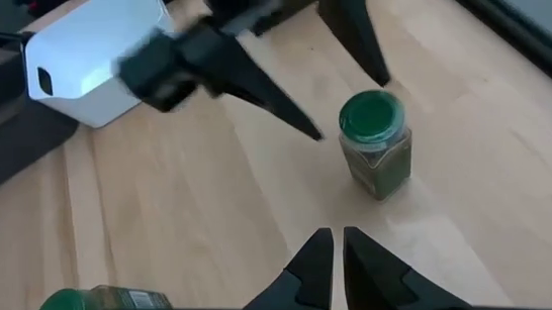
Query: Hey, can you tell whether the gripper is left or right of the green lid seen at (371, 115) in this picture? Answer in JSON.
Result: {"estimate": "left"}
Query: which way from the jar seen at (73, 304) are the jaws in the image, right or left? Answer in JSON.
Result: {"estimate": "right"}
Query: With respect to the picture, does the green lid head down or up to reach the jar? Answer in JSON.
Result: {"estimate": "down"}
